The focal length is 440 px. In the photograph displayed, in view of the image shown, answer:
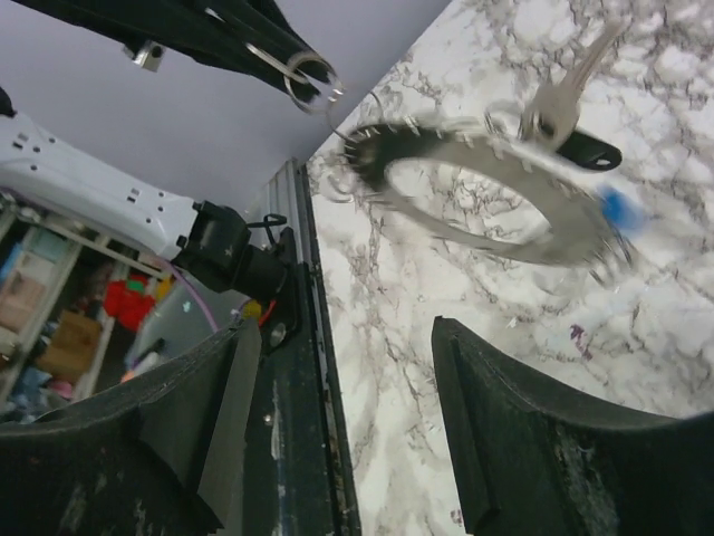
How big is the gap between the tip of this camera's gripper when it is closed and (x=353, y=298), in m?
0.316

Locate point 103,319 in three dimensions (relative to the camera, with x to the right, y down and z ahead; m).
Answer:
(-1.387, 0.262, 2.337)

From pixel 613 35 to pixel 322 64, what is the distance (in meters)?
0.303

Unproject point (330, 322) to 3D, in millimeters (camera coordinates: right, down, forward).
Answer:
(-32, 55, 476)

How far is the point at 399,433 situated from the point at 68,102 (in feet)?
2.286

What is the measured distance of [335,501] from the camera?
0.367m

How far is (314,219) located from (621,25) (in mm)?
404

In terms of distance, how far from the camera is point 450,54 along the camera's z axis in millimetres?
539

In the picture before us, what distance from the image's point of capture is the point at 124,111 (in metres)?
0.688

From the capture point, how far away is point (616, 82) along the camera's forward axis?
0.335 metres

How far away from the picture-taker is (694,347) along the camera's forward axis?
0.736 feet

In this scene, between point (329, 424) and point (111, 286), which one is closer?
point (329, 424)

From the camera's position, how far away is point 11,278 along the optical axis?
2.099 meters

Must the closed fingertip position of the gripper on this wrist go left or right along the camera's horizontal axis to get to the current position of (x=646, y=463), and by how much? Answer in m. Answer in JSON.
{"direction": "right", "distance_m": 0.034}

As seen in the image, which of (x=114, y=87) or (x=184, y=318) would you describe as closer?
(x=114, y=87)

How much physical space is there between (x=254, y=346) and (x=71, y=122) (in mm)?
736

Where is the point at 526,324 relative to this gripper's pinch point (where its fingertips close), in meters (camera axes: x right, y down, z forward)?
(0.120, 0.017, 0.153)

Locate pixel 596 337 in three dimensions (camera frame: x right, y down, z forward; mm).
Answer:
(143, 40, 263)

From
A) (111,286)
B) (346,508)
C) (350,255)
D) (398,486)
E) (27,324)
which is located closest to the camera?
(398,486)

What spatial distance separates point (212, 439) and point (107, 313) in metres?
2.583

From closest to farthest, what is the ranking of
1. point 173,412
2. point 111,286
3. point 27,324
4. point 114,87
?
point 173,412, point 114,87, point 27,324, point 111,286

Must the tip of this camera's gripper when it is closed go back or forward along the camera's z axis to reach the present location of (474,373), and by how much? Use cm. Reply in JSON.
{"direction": "back", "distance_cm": 5.5}

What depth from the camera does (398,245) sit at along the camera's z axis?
0.446m

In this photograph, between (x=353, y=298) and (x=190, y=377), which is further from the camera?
(x=353, y=298)

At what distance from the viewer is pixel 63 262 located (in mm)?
2356

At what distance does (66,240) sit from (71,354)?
0.756 meters

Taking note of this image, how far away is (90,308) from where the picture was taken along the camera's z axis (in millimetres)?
2424
